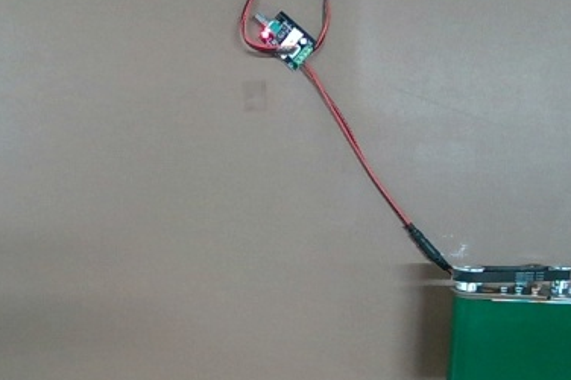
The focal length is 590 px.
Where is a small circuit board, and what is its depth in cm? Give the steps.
Location: (281, 32)
Opposite edges: (269, 21), (305, 57)
Span in pixels = √((305 - 269)² + (57 - 21)²) = 51 px
True span ≈ 5.0 cm
Distance from the camera = focal length × true span / span in pixels = 590 × 5.0 / 51 = 57.8 cm
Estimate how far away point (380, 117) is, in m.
0.584
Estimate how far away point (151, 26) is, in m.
0.580
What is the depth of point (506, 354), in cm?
53.2
